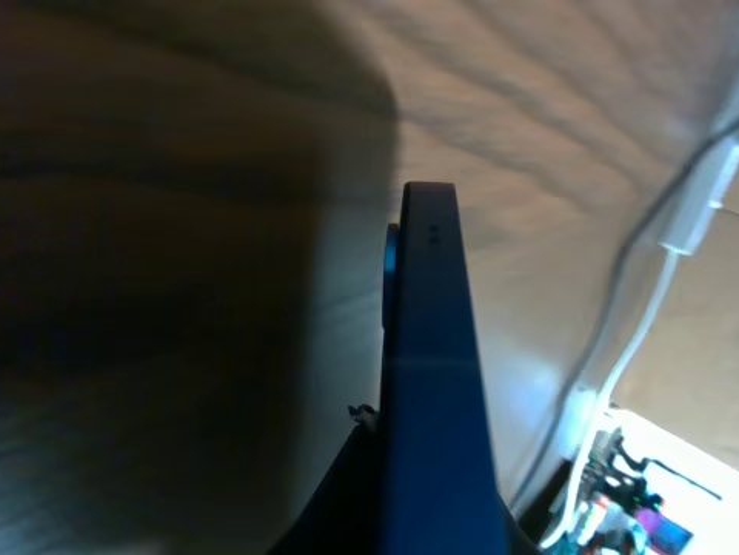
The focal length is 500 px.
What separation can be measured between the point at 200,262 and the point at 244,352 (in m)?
0.02

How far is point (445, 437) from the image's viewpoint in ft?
0.15

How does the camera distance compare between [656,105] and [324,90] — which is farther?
[656,105]

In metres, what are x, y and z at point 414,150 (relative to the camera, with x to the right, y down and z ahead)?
(0.008, -0.023, 0.090)

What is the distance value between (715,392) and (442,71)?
3.098ft

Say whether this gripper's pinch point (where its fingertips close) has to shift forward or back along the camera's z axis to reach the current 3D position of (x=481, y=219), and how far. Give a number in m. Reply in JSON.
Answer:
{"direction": "forward", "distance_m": 0.028}

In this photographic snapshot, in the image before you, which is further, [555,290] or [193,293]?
[555,290]

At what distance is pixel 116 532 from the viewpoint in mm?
74

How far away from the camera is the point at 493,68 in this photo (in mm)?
98

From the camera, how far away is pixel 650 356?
84.0 cm

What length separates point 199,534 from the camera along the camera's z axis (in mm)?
90

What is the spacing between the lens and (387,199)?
9.0 cm

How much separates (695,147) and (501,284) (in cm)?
31.2

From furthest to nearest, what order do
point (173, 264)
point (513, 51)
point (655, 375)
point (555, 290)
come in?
point (655, 375)
point (555, 290)
point (513, 51)
point (173, 264)

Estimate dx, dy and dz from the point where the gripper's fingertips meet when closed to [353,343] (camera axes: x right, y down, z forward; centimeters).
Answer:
(-1.1, -2.1, 0.7)

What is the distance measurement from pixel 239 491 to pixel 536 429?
0.26 metres

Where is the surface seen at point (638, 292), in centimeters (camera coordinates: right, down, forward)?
(23.3, 1.3, 41.3)

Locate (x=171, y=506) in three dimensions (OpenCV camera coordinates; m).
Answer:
(-0.031, 0.036, 0.081)

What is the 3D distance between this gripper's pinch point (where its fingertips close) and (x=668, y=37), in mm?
190

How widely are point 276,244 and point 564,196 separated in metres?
0.12

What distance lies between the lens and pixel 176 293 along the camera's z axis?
0.07 meters

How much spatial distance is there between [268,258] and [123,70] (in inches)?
1.23

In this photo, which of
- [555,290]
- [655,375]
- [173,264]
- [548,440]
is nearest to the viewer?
[173,264]

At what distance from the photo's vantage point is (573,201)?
0.18 m

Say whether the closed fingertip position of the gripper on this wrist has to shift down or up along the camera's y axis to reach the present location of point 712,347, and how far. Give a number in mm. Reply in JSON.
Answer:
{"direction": "down", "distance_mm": 84}

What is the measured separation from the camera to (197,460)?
8.1cm

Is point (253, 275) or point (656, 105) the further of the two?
point (656, 105)
